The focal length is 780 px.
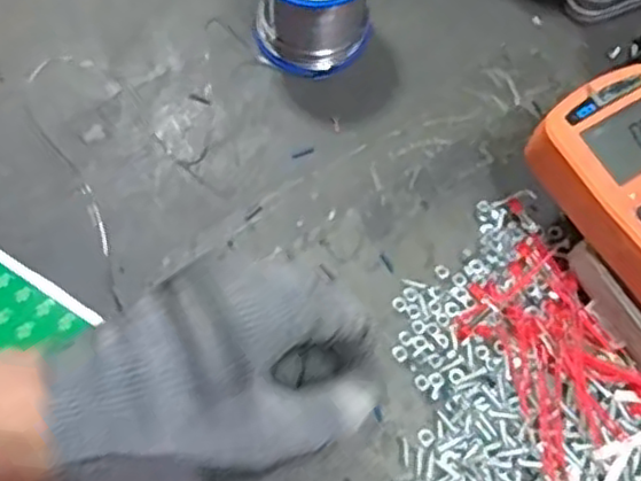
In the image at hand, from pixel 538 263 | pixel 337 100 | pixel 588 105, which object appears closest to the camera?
pixel 588 105

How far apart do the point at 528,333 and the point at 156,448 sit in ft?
0.609

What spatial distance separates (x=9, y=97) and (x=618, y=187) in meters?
0.315

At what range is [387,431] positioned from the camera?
359 mm

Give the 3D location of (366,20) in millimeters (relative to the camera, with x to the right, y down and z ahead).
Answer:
(25, -120, 416)

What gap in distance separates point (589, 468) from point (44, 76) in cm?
34.0

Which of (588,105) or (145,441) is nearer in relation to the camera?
(145,441)

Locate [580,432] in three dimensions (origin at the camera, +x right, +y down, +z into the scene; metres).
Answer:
(0.118, 0.086, 0.356)

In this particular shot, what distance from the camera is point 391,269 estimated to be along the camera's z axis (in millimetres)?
389

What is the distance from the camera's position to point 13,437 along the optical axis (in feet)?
0.884

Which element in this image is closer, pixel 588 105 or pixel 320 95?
pixel 588 105

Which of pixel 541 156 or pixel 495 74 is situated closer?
pixel 541 156

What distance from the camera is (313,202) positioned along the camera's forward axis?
40.2 centimetres

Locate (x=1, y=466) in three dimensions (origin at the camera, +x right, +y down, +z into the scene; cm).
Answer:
(-10.9, 7.7, 27.3)

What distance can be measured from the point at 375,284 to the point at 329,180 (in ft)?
0.200

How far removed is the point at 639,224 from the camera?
12.57 inches

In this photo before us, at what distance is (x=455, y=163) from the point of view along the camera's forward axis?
16.20 inches

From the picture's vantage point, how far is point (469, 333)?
37.2 cm

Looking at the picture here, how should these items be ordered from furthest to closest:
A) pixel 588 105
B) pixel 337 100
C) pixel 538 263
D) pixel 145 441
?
pixel 337 100
pixel 538 263
pixel 588 105
pixel 145 441

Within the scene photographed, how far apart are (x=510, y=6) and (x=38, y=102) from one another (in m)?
0.277

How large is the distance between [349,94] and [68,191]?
0.518ft

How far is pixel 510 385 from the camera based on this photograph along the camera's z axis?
362mm

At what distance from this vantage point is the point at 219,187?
0.405m
